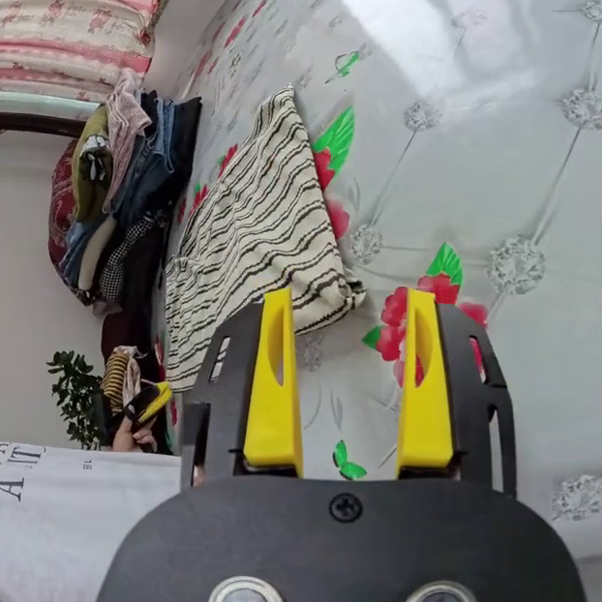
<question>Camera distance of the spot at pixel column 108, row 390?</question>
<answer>About 89.2 cm.</answer>
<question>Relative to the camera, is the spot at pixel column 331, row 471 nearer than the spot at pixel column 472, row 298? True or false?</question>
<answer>False.</answer>
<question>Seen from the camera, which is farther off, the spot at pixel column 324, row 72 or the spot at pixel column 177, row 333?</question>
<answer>The spot at pixel column 177, row 333.</answer>
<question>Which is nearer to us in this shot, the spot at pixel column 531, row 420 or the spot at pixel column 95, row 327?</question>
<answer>The spot at pixel column 531, row 420.</answer>
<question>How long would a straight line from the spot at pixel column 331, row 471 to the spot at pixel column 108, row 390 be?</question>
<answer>About 100.5 cm.</answer>
